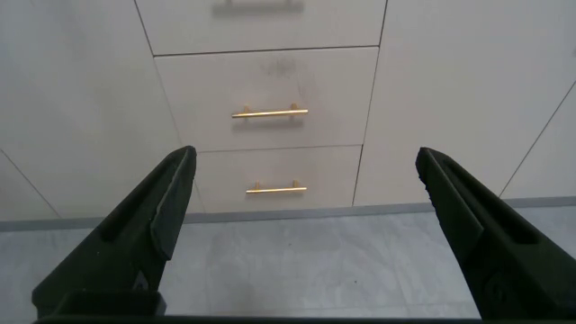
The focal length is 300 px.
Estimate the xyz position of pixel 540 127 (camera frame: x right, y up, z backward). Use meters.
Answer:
(0.625, 0.080, -0.717)

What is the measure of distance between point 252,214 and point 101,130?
465 mm

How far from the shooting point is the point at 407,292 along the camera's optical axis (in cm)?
76.3

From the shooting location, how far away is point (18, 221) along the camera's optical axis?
35.18 inches

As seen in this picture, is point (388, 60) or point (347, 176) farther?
point (347, 176)

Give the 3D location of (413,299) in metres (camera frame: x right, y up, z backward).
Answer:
(0.327, -0.360, -0.752)

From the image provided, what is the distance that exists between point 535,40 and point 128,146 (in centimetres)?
88.6

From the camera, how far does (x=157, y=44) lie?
1.715ft

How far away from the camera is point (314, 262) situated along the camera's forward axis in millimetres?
816

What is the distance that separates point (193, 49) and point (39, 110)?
37.1 centimetres

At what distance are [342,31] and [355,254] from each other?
57.8cm

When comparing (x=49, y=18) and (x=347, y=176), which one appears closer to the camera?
(x=49, y=18)

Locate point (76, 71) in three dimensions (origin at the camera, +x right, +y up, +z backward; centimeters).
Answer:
(-39.7, 16.8, -55.3)

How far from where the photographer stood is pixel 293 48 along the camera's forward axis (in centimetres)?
54.7

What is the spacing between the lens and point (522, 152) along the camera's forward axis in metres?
0.77

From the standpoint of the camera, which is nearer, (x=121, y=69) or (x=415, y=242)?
(x=121, y=69)

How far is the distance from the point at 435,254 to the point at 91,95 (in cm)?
92.9

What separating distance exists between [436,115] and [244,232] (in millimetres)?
606

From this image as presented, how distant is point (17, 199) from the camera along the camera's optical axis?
2.683ft

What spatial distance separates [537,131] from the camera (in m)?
0.73

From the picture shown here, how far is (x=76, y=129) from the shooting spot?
25.65 inches
